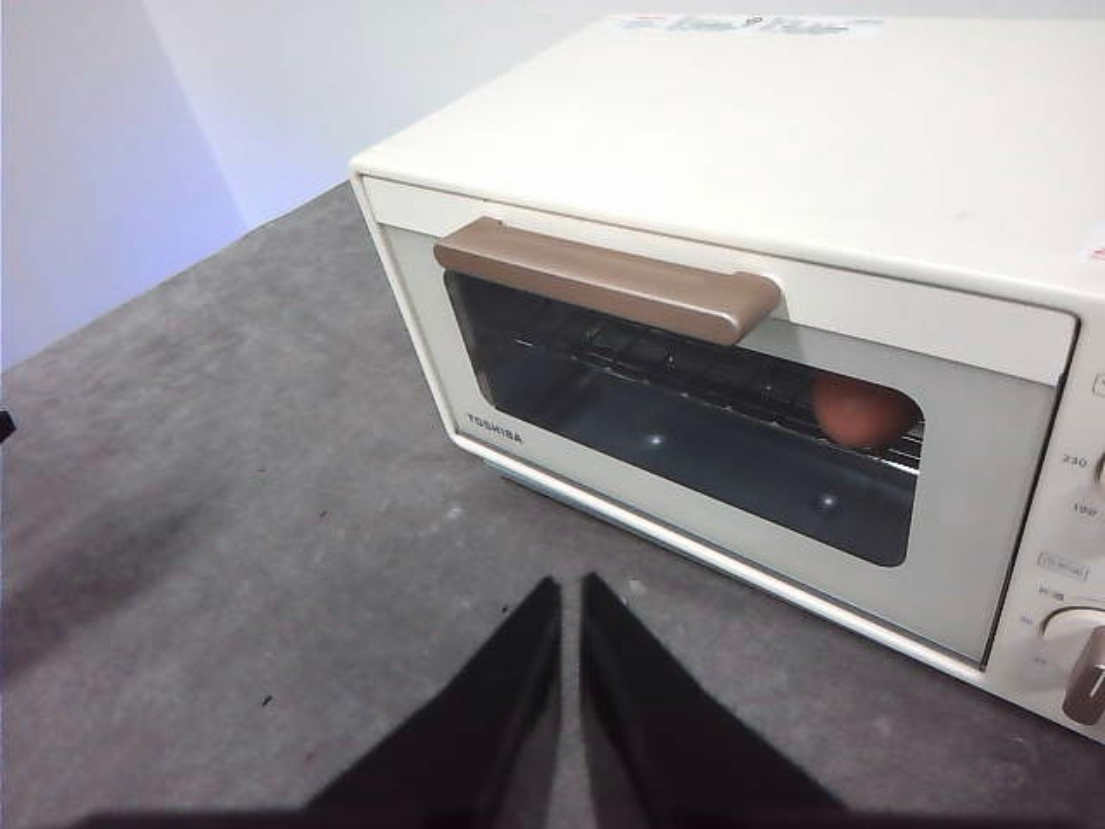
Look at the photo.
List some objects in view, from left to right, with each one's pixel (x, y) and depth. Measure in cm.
white toaster oven: [810, 311], 24.2 cm
reddish brown round object: [850, 411], 29.1 cm

